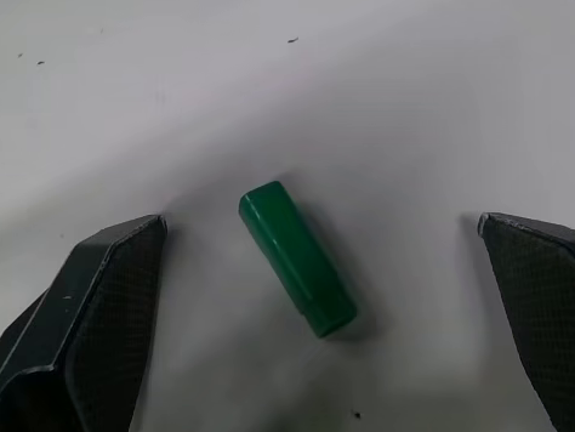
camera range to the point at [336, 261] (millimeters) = 107
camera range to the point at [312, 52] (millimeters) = 142
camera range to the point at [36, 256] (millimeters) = 99
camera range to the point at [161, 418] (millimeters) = 87
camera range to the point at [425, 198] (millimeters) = 117
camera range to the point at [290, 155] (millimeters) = 120
